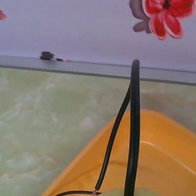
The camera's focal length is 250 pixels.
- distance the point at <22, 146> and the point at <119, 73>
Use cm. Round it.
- I get 19 cm.
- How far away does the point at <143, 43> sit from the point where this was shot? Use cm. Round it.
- Around 38 cm.
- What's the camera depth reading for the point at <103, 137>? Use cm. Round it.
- The depth is 28 cm.
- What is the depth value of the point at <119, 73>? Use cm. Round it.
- About 41 cm from the camera.
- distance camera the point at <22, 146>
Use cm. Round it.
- The camera is 36 cm from the point at <22, 146>.
